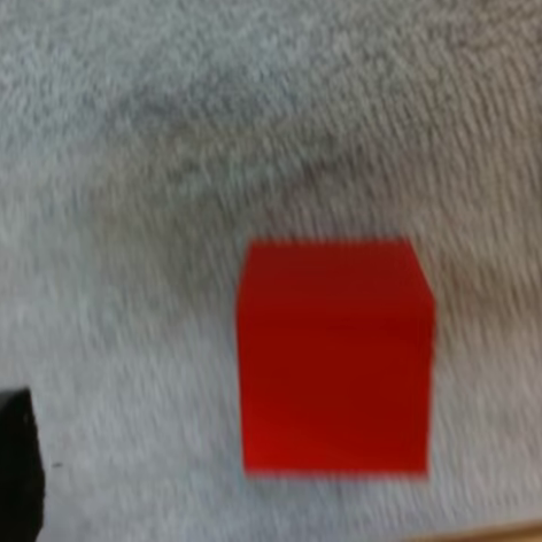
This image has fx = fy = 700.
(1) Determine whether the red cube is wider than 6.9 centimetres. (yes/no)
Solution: no
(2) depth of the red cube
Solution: 12.9 centimetres
